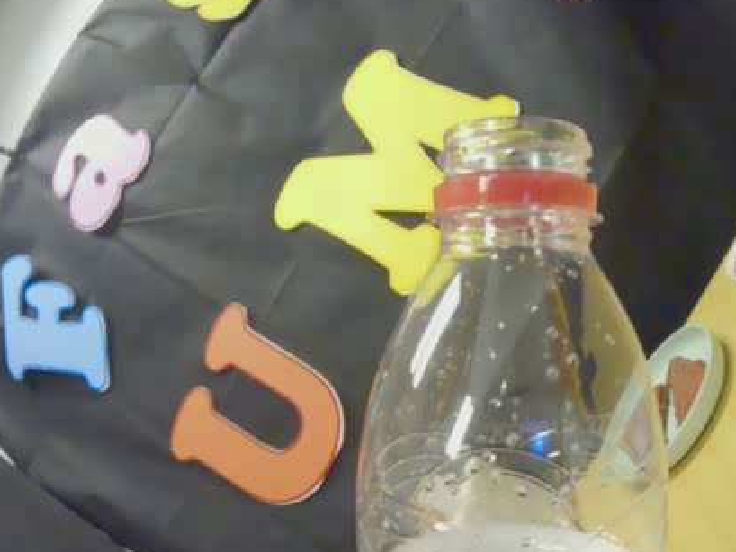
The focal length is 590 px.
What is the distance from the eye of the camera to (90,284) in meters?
1.101

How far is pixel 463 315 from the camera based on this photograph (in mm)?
97

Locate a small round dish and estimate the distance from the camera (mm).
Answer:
[684,389], 545 mm

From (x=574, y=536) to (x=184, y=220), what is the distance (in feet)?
3.360

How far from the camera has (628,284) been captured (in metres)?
0.762

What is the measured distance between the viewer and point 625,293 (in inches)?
30.06

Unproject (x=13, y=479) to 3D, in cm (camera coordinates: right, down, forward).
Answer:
(-76.9, 43.4, 99.6)

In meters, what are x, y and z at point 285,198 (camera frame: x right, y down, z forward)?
(-0.138, -0.145, 0.955)

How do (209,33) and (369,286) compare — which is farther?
(209,33)

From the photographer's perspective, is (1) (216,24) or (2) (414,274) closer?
(2) (414,274)

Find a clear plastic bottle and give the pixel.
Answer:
(513, 482)

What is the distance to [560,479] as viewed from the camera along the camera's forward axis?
0.084 meters

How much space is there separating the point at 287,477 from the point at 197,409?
8.45 inches

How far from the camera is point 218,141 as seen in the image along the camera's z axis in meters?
1.007

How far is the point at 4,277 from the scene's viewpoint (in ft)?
3.930

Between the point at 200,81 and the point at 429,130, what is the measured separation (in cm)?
47.2

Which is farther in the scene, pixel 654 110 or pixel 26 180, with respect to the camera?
pixel 26 180

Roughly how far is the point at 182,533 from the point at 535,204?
1.134 meters

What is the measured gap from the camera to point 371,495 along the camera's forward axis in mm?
99
